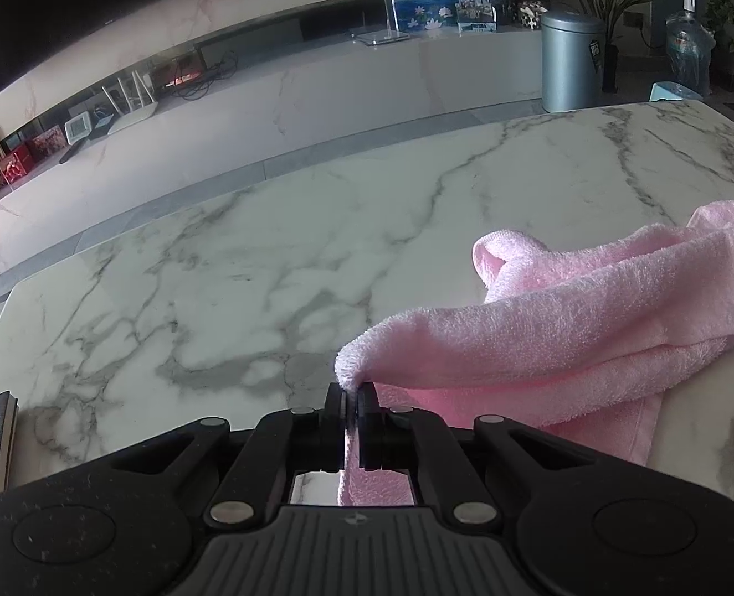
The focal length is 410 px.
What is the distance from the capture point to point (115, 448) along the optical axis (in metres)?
0.242

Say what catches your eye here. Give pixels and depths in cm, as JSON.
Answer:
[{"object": "pink towel", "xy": [595, 324], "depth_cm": 18.2}, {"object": "marble tabletop", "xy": [262, 258], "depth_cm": 35.9}]

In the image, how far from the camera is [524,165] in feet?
1.316

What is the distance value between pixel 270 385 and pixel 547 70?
1.492 metres

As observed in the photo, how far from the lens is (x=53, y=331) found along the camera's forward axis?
1.122ft

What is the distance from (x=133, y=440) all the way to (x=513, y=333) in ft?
0.837

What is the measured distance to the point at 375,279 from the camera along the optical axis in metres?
0.319

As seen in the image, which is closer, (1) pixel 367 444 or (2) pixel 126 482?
(2) pixel 126 482

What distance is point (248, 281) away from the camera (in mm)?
341

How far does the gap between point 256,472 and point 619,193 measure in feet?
1.367

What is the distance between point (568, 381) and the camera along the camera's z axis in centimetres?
19.4

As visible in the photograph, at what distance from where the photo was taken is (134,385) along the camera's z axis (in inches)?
11.06

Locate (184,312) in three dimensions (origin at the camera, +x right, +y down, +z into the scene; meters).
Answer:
(-0.155, 0.013, 0.327)

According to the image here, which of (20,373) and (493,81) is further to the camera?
(493,81)

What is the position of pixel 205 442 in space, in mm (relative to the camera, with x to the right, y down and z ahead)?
(-35, 32, 82)

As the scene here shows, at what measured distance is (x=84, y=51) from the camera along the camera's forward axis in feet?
3.420

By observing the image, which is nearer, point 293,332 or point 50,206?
point 293,332

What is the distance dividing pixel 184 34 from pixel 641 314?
5.185 ft
